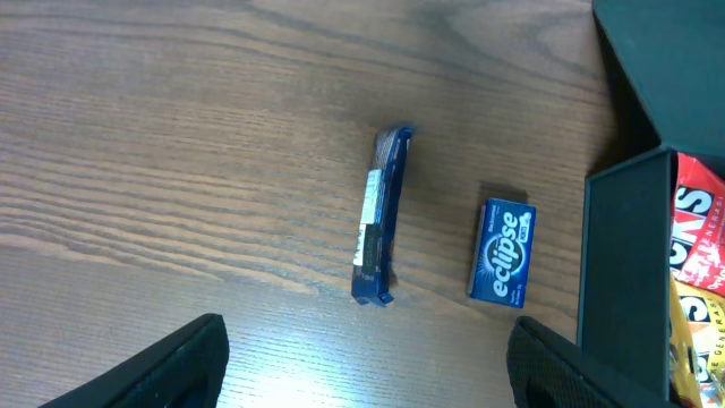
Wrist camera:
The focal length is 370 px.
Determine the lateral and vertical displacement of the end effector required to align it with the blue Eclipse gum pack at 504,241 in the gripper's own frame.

Right 4 in, then down 3 in

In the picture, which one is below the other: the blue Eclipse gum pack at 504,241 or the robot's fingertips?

The robot's fingertips

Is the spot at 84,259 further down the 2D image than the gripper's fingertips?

No

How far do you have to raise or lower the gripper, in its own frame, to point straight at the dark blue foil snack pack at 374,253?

Down 3 in

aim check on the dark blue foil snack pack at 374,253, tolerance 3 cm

No

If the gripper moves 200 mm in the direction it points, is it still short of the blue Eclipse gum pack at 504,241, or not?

No

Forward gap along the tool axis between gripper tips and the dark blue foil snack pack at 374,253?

6 in

